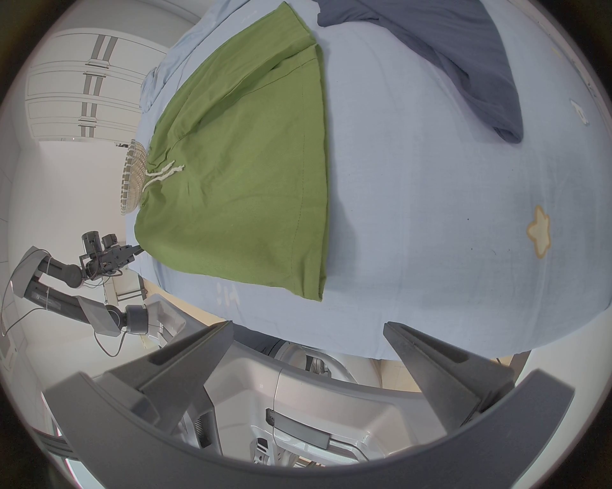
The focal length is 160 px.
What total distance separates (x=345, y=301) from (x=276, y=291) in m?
0.069

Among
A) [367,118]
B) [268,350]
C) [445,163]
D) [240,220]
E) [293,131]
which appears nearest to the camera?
[445,163]

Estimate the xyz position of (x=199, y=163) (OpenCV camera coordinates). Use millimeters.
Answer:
(-145, -111, 186)

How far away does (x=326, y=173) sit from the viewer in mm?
123

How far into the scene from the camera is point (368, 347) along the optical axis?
11.8cm

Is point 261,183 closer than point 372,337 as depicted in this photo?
No

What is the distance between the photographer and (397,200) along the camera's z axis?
101mm

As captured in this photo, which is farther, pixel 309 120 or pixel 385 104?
pixel 309 120

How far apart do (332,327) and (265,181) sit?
14.2 cm

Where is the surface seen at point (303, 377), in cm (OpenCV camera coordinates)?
(-0.3, 15.3, 15.8)

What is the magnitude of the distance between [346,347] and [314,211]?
11.8 cm

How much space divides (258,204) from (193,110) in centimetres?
20.0

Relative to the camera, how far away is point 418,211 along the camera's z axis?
9.5cm

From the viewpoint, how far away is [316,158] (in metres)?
0.120

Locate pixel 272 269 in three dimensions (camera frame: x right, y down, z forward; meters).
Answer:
(-0.025, 0.019, 0.122)

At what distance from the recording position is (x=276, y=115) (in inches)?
5.31

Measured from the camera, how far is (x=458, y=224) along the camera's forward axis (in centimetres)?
8.2

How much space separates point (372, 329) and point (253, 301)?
127 mm

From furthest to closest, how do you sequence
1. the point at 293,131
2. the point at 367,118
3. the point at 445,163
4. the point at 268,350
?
1. the point at 268,350
2. the point at 293,131
3. the point at 367,118
4. the point at 445,163

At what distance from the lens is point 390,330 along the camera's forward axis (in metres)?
0.082

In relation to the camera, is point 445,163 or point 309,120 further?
point 309,120

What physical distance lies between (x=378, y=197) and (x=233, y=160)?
0.505ft

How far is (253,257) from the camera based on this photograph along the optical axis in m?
0.124
